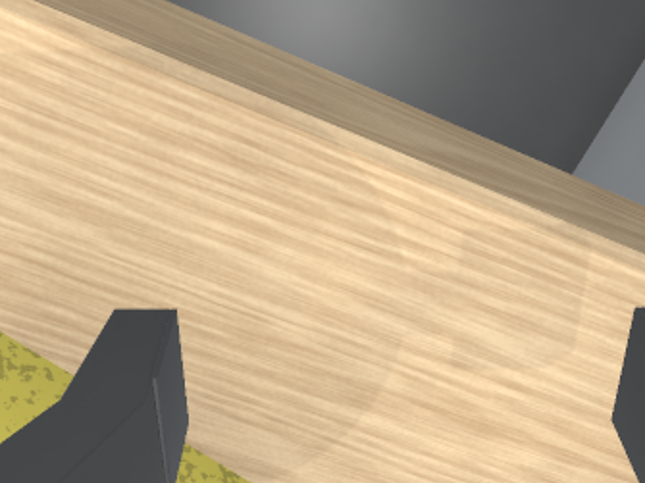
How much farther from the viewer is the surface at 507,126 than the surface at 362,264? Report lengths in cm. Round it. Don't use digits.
Ninety-six centimetres

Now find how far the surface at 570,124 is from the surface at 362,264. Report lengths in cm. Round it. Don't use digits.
One hundred two centimetres

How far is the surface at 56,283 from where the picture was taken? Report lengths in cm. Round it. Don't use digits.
Thirteen centimetres

